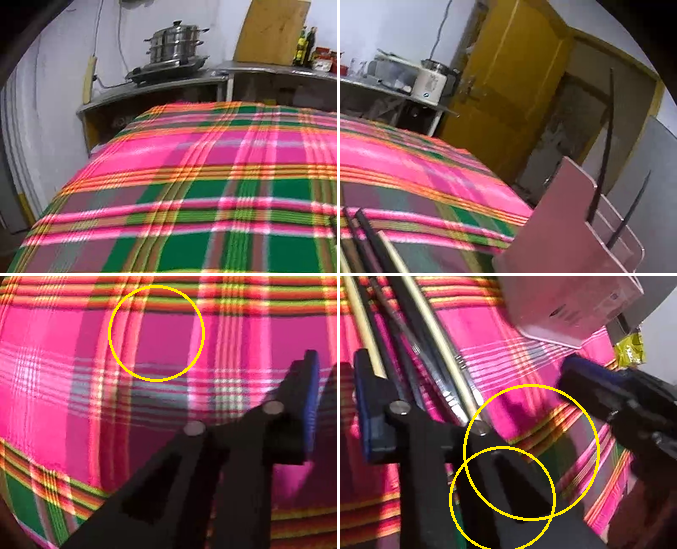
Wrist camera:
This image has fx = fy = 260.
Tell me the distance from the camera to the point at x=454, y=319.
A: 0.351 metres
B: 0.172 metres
B
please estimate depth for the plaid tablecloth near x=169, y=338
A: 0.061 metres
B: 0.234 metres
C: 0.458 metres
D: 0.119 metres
D
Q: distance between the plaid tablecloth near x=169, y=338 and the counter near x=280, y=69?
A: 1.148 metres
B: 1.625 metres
A
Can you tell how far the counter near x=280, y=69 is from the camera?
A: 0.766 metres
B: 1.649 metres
A
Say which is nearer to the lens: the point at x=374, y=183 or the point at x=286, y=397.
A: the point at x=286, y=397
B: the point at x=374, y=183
A
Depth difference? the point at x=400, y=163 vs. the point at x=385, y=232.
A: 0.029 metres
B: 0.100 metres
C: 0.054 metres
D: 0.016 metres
B
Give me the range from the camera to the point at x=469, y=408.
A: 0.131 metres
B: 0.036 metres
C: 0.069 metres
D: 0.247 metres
A
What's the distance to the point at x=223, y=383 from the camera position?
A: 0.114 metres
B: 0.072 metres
A
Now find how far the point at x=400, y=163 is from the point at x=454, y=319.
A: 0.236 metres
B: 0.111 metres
A
